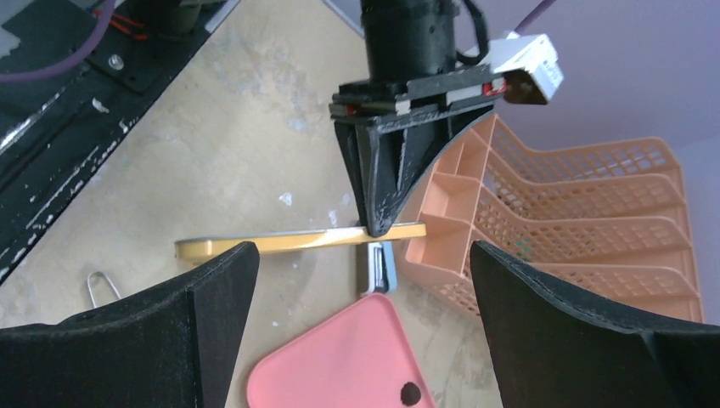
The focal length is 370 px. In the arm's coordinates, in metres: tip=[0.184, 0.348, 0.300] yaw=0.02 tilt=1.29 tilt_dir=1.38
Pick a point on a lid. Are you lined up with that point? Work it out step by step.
Lid: pixel (289, 242)
Where the gripper would land if it went straight down: (193, 298)
Offset right in the image ≈ 0.011 m
Offset up in the image ≈ 0.022 m
Image right, in the arm's axes = (cos(yaw), sin(yaw)) = (cos(0.02), sin(0.02)) = (1.000, 0.020)
Image up, in the arm's axes = (-sin(yaw), cos(yaw)) = (-0.020, 1.000)
Move = offset right × image right + offset up × image up = 0.011 × (1.000, 0.020) + 0.022 × (-0.020, 1.000) = (0.011, 0.022) m
New position = tip + move = (0.184, 0.348) + (0.011, 0.022) = (0.195, 0.370) m
Distance to move = √(0.011² + 0.022²) = 0.025 m
Lined up (within 0.02 m)? 0.025 ≥ 0.02, so no
